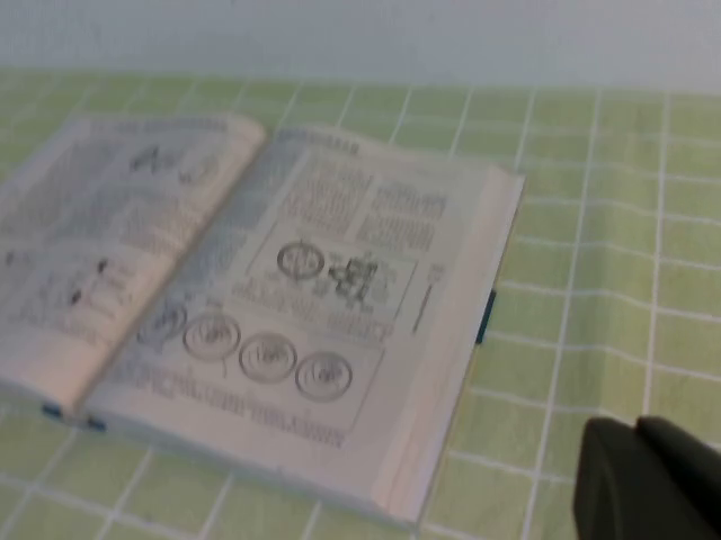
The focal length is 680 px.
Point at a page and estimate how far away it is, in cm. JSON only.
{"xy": [276, 359], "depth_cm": 38.9}
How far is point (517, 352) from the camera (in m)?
0.395
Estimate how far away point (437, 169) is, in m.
0.495
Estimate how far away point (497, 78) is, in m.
0.548
